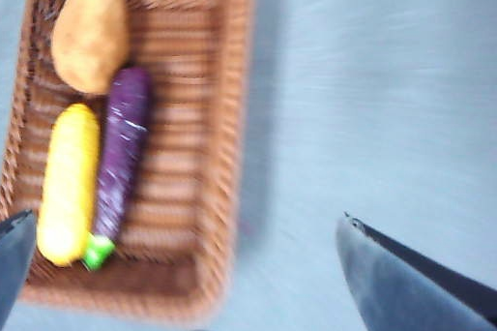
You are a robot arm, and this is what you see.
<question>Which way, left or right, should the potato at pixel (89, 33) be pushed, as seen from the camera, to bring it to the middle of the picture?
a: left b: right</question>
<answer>b</answer>
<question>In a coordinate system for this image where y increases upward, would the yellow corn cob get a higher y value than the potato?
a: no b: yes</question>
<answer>a</answer>
